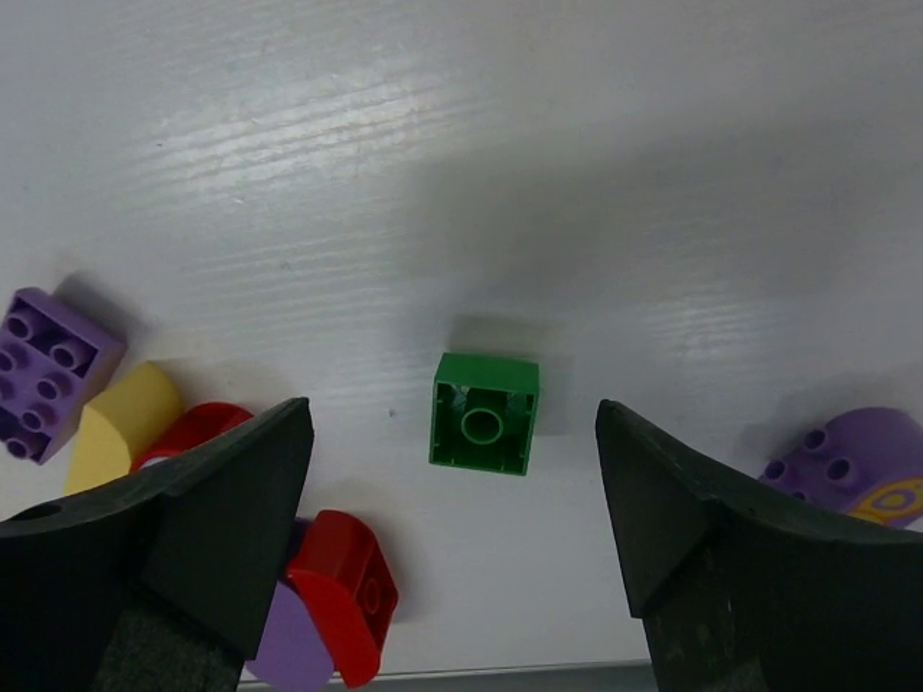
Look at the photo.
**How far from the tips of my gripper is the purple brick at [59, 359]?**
5.4 in

